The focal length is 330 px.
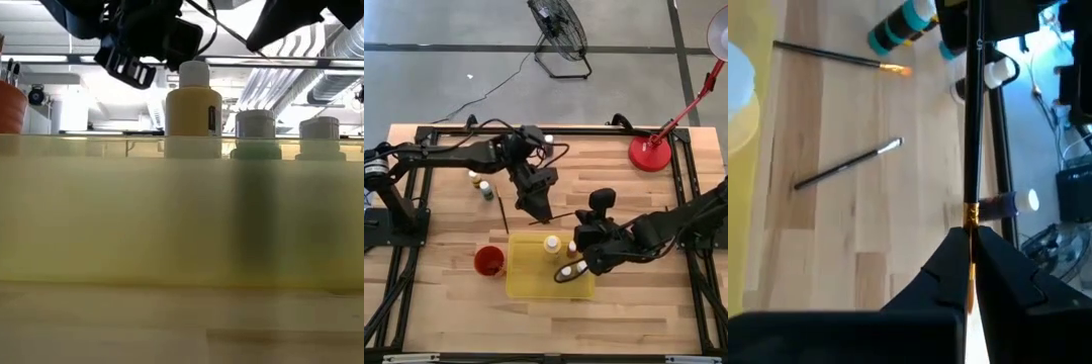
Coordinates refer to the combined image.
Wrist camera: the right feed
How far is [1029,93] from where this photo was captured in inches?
112.14

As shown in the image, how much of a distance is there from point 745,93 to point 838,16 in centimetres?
30.2

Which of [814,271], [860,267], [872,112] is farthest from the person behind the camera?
[872,112]

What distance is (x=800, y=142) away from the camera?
318 millimetres

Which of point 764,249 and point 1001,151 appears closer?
point 764,249

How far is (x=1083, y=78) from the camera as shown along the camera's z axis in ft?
0.521

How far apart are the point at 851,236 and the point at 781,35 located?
209 millimetres

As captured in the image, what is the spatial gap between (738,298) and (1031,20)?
26.7cm

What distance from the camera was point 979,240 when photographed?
0.292 ft

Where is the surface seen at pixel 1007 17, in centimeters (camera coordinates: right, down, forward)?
(4.5, -7.6, 14.7)

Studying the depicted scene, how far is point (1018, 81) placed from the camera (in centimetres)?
275.0

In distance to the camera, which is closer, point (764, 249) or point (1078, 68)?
point (1078, 68)

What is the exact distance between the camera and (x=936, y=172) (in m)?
0.442

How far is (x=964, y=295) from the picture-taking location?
2.41 inches

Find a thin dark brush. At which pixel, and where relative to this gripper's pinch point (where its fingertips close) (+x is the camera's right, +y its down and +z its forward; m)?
[973, 132], offset (-0.003, -0.033, -0.015)

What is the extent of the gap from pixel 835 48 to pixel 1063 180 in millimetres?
2889

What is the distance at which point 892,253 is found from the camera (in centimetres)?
36.3

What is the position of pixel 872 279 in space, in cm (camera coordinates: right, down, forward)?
(-3.8, 9.9, 33.8)
